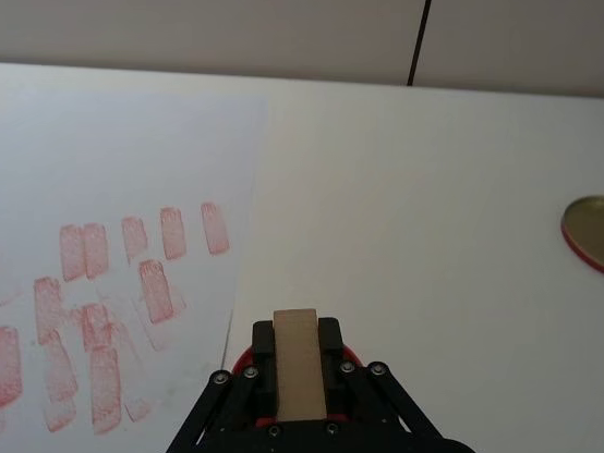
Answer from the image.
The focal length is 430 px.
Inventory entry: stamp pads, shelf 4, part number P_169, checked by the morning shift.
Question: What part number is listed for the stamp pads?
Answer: P_169

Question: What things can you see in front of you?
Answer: I can see a wooden block in my gripper, a sheet of paper with red marks, a white table and part of a round lid-like object.

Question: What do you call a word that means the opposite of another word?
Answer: An antonym

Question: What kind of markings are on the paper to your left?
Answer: Smudged red rectangular stamp marks

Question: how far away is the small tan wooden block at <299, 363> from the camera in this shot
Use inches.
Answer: 6.2 inches

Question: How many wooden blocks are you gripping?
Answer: Just one

